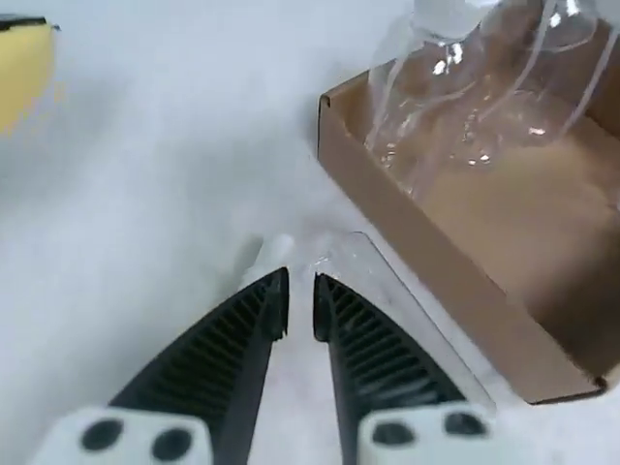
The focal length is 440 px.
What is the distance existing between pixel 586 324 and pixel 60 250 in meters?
0.270

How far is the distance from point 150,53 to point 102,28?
0.144 feet

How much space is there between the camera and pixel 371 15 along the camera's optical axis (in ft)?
1.098

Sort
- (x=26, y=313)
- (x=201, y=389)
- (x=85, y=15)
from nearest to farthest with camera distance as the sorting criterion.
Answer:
(x=201, y=389)
(x=26, y=313)
(x=85, y=15)

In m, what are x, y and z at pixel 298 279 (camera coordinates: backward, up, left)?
(-0.224, -0.024, 0.011)

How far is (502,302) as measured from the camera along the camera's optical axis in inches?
6.86

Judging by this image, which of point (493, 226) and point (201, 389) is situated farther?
point (493, 226)

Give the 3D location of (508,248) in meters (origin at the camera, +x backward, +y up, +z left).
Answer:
(-0.240, -0.009, -0.103)

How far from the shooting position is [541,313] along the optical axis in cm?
22.3

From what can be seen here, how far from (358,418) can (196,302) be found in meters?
0.150

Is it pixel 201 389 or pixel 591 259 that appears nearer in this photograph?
pixel 201 389

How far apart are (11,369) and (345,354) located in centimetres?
17.4

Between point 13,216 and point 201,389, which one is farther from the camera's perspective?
point 13,216

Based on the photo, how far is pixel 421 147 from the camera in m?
0.253

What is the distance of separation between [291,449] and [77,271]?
13.4 centimetres

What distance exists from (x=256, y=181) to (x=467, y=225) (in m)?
0.123

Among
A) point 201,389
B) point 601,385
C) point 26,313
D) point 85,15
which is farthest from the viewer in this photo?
point 85,15

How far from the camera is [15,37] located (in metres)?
0.137

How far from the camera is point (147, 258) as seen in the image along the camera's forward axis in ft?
0.735

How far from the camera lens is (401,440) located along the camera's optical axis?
2.95 inches

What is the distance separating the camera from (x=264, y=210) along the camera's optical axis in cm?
24.3

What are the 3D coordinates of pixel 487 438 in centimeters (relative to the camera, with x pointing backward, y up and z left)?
(-7.3, -3.4, -2.8)

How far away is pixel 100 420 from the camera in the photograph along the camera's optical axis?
75 mm
